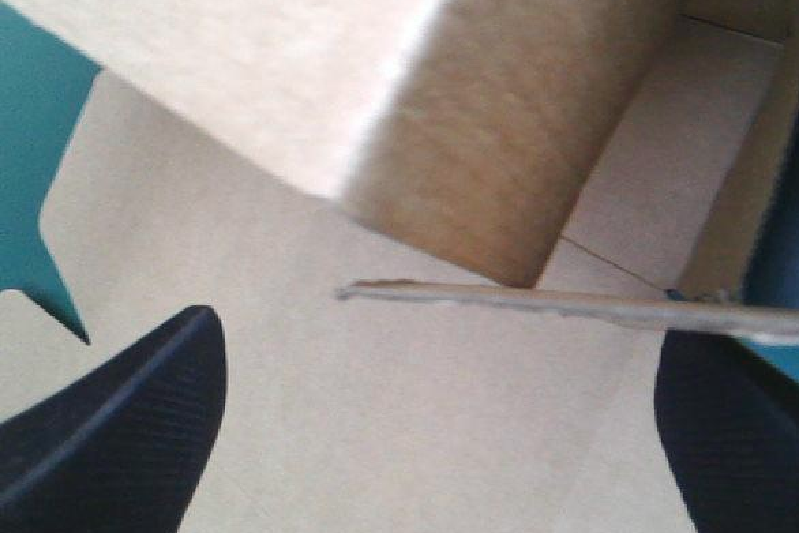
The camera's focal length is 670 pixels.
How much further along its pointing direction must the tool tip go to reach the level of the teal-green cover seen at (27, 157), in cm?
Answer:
approximately 31.9 cm
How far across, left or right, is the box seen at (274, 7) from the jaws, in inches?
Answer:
left: 0.9 in
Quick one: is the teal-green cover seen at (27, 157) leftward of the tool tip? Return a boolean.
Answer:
true
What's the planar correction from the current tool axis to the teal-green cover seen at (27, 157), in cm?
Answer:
left: 26.9 cm / down: 7.1 cm
